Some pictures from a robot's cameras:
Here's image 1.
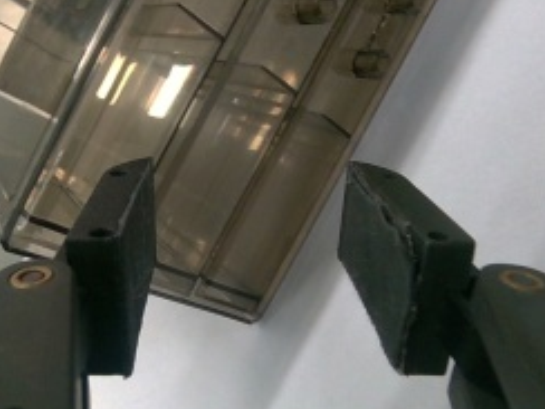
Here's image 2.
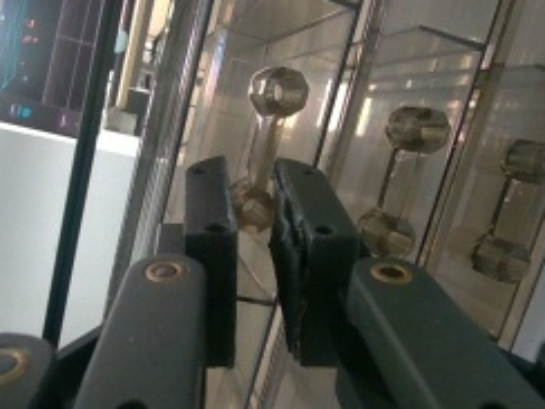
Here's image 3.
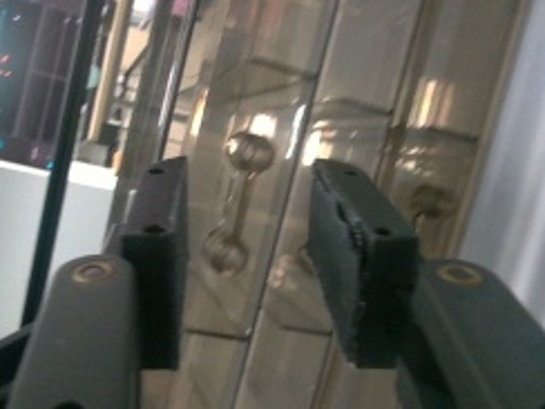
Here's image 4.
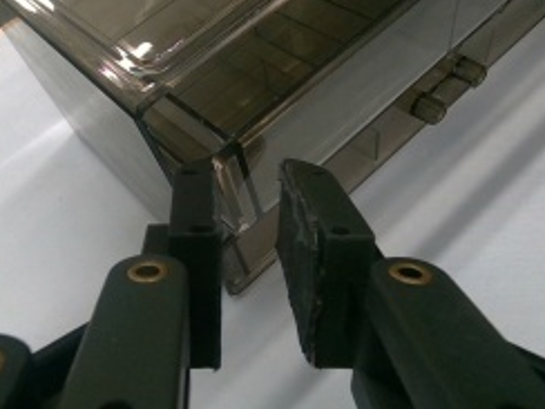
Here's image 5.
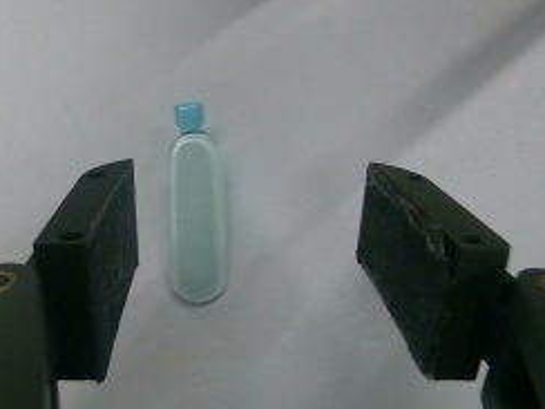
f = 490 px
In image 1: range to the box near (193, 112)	15 cm
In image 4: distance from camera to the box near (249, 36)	11 cm
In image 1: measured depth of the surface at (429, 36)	19 cm
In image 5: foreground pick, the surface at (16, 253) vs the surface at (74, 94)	The surface at (16, 253)
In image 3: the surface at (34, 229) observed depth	130 cm
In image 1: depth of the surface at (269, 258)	19 cm
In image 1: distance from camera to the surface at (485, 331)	7 cm
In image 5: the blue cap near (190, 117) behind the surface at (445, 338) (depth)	6 cm
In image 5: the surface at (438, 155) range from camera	14 cm
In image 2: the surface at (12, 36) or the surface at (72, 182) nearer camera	The surface at (72, 182)
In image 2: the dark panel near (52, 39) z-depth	130 cm
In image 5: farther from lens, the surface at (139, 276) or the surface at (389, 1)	The surface at (389, 1)
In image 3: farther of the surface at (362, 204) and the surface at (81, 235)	The surface at (81, 235)
